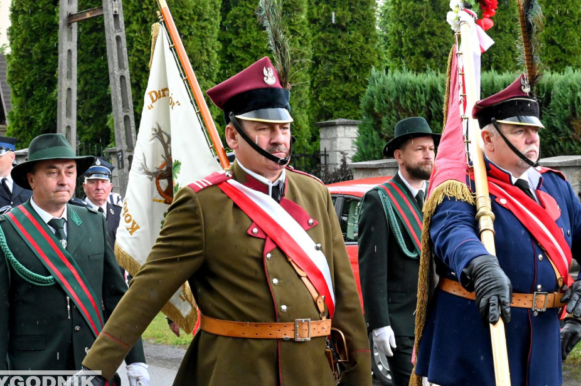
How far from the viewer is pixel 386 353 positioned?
5115 millimetres

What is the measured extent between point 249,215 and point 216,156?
10.2 ft

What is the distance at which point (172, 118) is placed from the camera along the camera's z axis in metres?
6.73

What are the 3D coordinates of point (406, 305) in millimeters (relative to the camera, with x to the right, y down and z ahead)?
(723, 703, 5332)

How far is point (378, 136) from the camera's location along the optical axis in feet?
39.3

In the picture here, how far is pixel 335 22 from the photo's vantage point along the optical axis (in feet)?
54.4

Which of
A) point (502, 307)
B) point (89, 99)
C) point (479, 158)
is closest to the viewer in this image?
point (502, 307)

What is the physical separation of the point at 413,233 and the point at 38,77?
54.7 feet

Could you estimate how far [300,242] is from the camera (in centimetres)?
355

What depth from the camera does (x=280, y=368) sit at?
343 centimetres

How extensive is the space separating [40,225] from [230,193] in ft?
4.39

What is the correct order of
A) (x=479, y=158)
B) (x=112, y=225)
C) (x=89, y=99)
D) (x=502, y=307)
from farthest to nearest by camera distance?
(x=89, y=99) > (x=112, y=225) > (x=479, y=158) > (x=502, y=307)

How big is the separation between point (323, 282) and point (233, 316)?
1.31 ft

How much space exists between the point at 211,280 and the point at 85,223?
1323 mm

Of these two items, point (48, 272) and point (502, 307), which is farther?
point (48, 272)

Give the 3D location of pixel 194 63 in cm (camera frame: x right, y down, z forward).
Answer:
(-174, -233, 1543)

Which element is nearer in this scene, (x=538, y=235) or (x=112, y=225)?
(x=538, y=235)

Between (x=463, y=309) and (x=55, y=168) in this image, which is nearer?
(x=463, y=309)

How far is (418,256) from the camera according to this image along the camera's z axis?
5.33 meters

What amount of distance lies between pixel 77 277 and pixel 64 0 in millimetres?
9327

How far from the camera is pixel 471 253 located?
3432 mm

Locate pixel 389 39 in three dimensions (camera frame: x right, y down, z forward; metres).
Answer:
(1.69, -2.60, 14.52)

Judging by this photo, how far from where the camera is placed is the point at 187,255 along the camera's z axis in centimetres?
348
